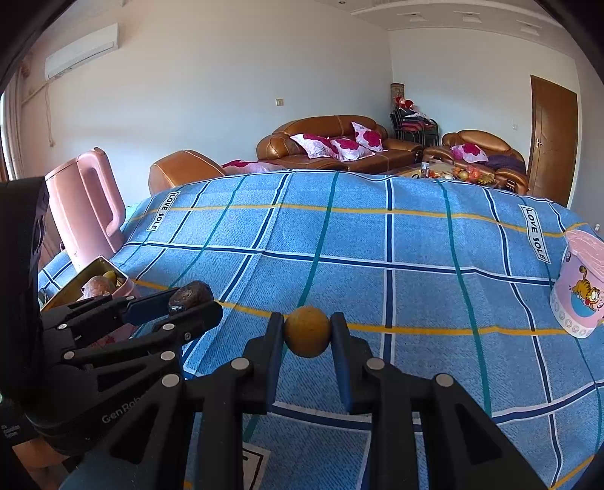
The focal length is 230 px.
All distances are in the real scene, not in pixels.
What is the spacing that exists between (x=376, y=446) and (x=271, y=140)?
2.54 metres

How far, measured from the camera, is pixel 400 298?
194mm

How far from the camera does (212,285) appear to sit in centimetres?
23.5

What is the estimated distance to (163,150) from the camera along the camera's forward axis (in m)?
1.75

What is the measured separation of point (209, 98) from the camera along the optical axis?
1.78 meters

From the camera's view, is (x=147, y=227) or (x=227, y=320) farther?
(x=147, y=227)

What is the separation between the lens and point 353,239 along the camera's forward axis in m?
0.26

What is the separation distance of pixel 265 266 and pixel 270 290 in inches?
1.42

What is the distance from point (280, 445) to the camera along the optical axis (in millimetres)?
108

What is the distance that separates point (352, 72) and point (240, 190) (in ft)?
11.88

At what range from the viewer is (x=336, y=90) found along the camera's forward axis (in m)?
2.59

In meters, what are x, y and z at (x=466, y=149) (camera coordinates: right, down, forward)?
(2.149, -1.471, 2.263)

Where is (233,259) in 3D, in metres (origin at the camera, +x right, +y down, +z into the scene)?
(-0.084, 0.000, 0.265)

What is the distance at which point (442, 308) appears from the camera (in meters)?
0.17

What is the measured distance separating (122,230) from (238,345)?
446mm

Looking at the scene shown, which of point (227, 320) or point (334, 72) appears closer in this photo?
point (227, 320)

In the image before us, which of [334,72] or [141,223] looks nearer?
[141,223]
